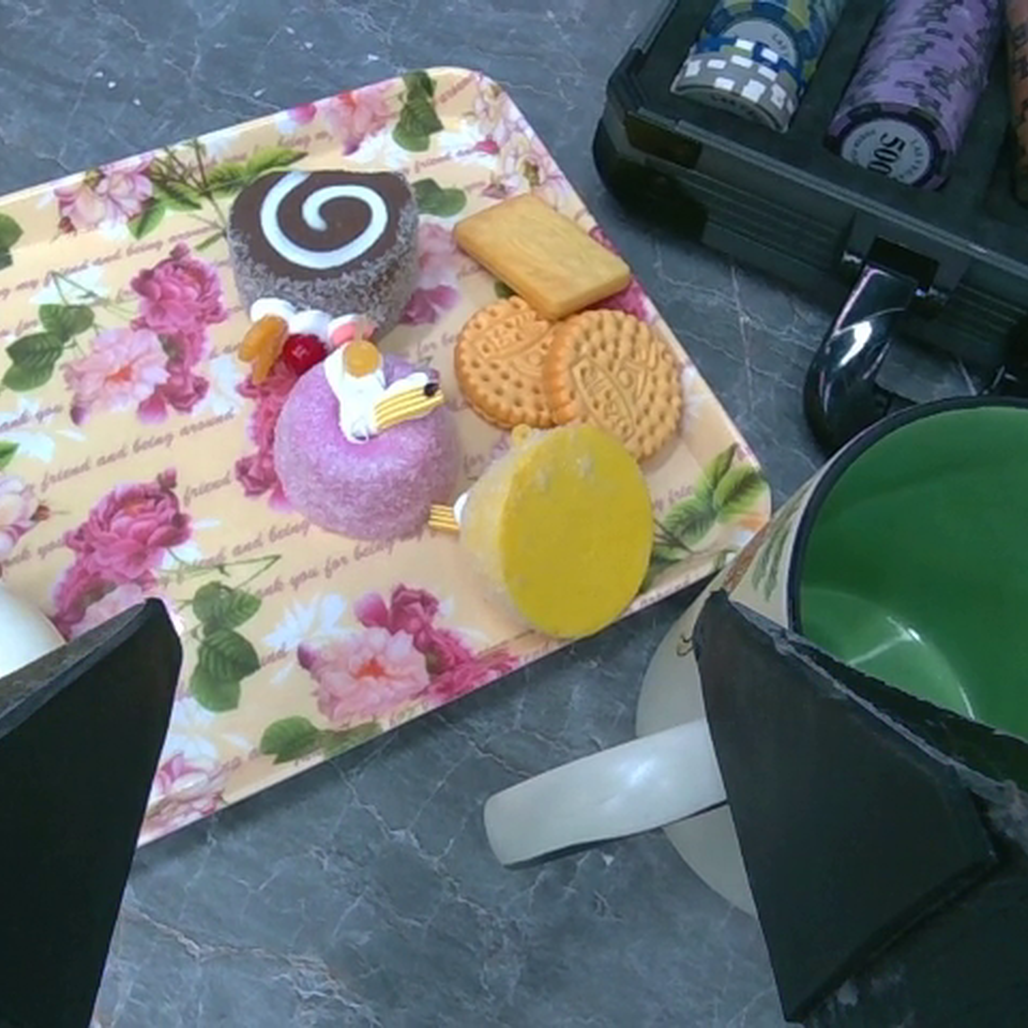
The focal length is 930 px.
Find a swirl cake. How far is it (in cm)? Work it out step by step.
Location: (320, 223)
Opposite edges: (232, 251), (414, 251)
Span in pixels = 414 - 232 = 182 px
Physical span ≈ 5.4 cm
Depth = focal length × physical span / span in pixels = 930 × 5.4 / 182 = 27.6 cm
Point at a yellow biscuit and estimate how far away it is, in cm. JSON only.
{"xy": [521, 240], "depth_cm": 30.7}
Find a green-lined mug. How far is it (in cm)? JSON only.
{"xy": [1001, 557], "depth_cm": 22.2}
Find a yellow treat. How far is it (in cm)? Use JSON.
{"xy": [560, 502], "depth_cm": 24.0}
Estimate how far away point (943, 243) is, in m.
0.277
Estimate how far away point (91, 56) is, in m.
0.355
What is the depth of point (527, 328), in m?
0.293
